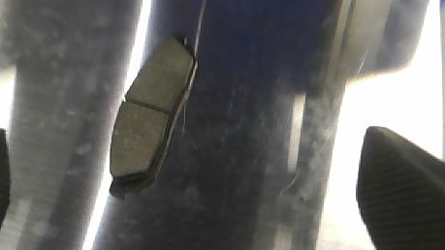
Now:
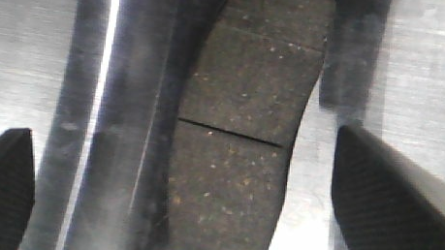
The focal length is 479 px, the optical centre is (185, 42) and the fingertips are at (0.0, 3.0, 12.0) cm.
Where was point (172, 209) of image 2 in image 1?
[113, 137]
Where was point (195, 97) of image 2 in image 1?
[132, 89]
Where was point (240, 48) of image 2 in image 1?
[154, 70]
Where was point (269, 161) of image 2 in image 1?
[160, 116]
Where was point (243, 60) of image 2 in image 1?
[155, 74]
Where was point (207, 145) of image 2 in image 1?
[134, 108]
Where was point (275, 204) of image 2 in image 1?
[161, 134]
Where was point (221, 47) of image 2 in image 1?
[147, 70]
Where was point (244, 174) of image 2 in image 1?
[148, 121]
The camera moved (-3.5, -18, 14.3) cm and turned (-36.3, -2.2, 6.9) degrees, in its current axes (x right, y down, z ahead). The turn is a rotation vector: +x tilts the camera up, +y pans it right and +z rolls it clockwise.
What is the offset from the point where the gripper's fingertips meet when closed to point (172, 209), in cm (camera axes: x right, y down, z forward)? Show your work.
Same point in image 1: (113, 137)
Lens distortion: small
Corrected for the turn = (113, 137) rotated by (36.3, 2.2, -6.9) degrees = (121, -173)
Disparity in y = -173 - 209 = -382 px
Pixels from centre = -173 - 42 = -215 px
Depth = (focal length * move down - pixels from centre * move ahead) / disparity = (479 * (-18) - (-215) * 14.3) / (-382) = (-8622 - (-3074.5)) / (-382) = -5547.5 / (-382) = 14.5 cm
Right of the camera = (x - centre x) * depth / focal length = (172 - 185) * 14.5 / 479 = -0.4 cm
Down from the camera = (y - centre y) * depth / focal length = (209 - 42) * 14.5 / 479 = 5.1 cm
Offset = (right, down, depth) - fingertips = (-0.4, 5.1, 14.5) - (0.0, 3.0, 12.0) = (-0.4, 2.1, 2.5) cm
Would closing now pinch that exact spot? no
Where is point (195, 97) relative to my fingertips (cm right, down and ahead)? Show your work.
Same point in image 1: (132, 89)
Lens distortion: small
Corrected for the turn = (132, 89) rotated by (36.3, 2.2, -6.9) degrees = (131, -235)
Disparity in y = -235 - 97 = -332 px
Pixels from centre = -235 - 42 = -277 px
Depth = (focal length * move down - pixels from centre * move ahead) / disparity = (479 * (-18) - (-277) * 14.3) / (-332) = (-8622 - (-3961.1)) / (-332) = -4660.9 / (-332) = 14.0 cm
Right of the camera = (x - centre x) * depth / focal length = (195 - 185) * 14.0 / 479 = 0.3 cm
Down from the camera = (y - centre y) * depth / focal length = (97 - 42) * 14.0 / 479 = 1.6 cm
Offset = (right, down, depth) - fingertips = (0.3, 1.6, 14.0) - (0.0, 3.0, 12.0) = (0.3, -1.4, 2.0) cm
Would closing now pinch that exact spot? no
